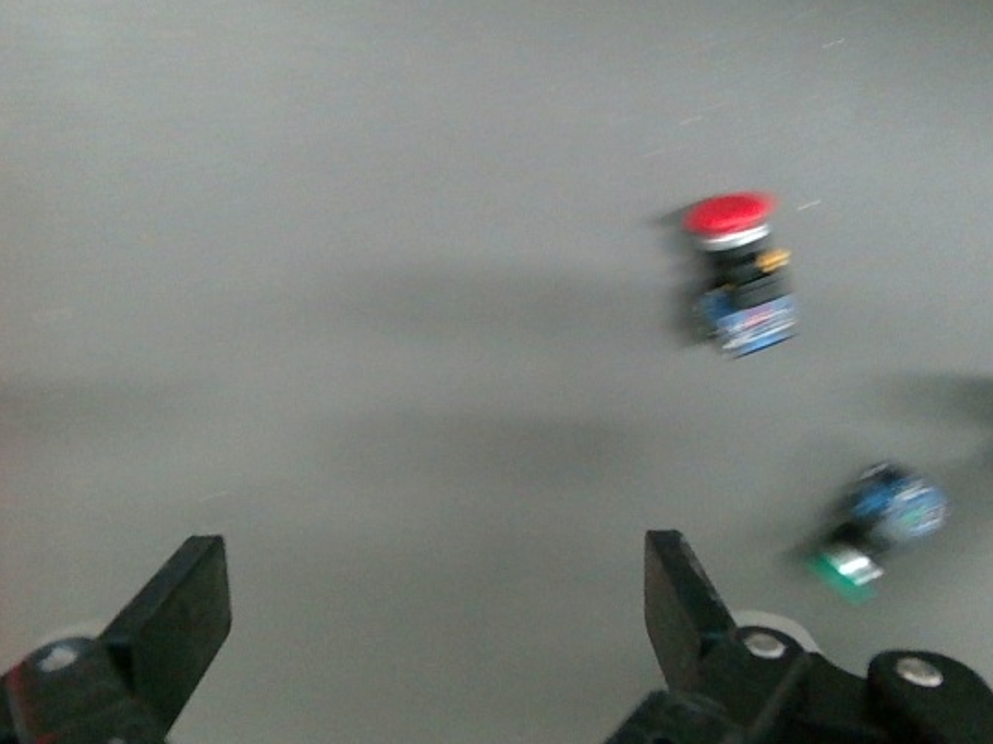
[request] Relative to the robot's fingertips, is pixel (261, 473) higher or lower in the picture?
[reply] higher
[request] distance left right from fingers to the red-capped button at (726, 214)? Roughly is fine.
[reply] 130 millimetres to the right
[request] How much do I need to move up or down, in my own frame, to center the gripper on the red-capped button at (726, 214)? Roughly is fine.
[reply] 93 millimetres up
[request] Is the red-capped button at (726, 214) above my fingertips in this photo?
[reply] yes
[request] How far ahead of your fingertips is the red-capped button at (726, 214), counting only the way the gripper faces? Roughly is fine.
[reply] 198 millimetres
